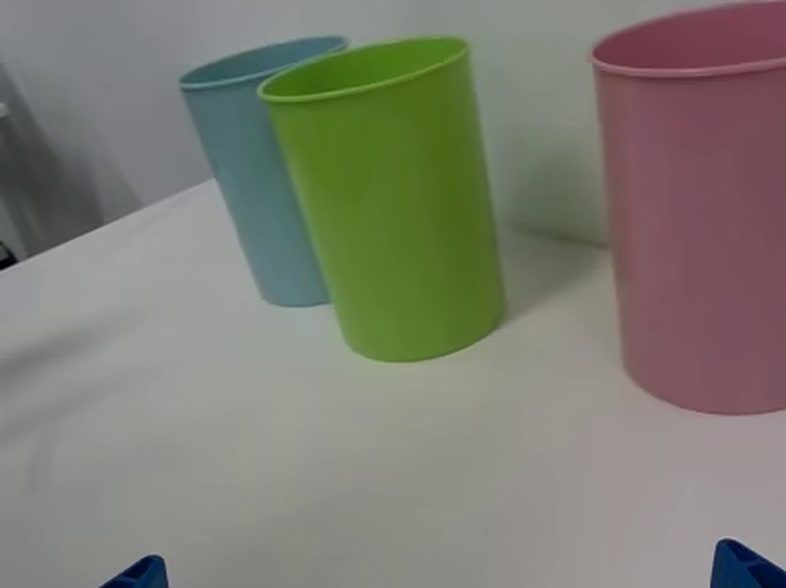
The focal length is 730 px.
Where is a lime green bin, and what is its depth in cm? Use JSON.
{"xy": [389, 176], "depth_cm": 51.5}
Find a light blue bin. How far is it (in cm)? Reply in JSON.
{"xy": [239, 139], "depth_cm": 63.2}
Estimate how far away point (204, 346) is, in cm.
69.9
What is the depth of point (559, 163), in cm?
69.4
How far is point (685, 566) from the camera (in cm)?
38.4
